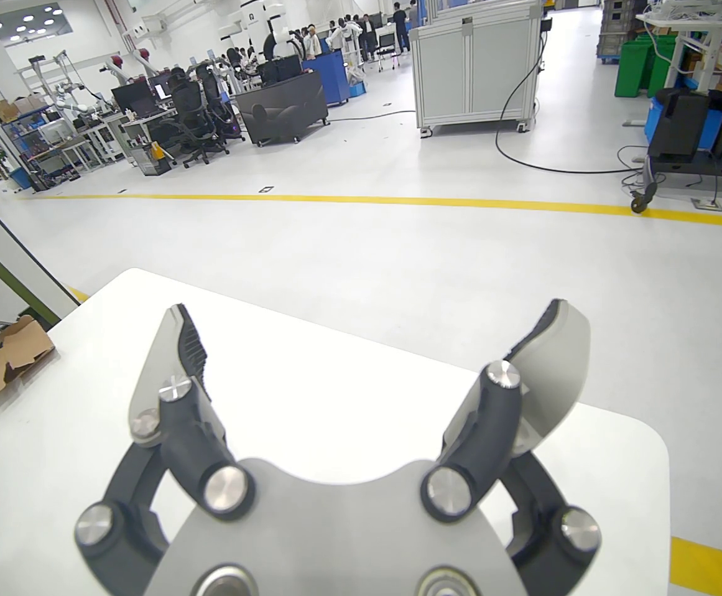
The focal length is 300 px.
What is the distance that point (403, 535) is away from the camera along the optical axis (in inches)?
2.10

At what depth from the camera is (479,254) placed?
1379 millimetres

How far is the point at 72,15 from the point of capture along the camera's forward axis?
3.321 m

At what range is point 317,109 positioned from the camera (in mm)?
2487

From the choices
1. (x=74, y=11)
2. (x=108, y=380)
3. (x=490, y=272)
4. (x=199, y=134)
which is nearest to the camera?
(x=108, y=380)

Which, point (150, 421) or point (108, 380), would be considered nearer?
point (150, 421)

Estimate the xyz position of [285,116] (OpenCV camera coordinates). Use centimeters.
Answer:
(-62.8, -151.1, 230.9)

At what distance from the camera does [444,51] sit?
74.47 inches

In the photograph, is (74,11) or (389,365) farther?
(74,11)

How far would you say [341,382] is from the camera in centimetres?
38.4

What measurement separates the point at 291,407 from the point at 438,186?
5.873ft

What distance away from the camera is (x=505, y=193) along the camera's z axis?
168.5 cm

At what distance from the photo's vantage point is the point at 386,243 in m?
1.534

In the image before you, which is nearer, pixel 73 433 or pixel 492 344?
pixel 73 433

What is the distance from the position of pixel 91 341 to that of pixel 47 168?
12.912ft

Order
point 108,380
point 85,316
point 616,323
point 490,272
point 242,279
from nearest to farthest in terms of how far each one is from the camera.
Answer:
point 108,380 < point 85,316 < point 616,323 < point 490,272 < point 242,279

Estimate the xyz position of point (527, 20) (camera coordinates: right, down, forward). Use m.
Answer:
(1.062, -1.764, 1.650)

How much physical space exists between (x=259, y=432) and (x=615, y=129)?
10.173ft

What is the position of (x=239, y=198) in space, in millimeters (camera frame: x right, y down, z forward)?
(-914, -754, 2125)

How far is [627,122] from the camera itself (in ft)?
6.848

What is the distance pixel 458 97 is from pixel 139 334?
2.480m

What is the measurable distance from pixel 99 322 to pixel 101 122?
3533 millimetres

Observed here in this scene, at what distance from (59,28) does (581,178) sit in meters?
6.489
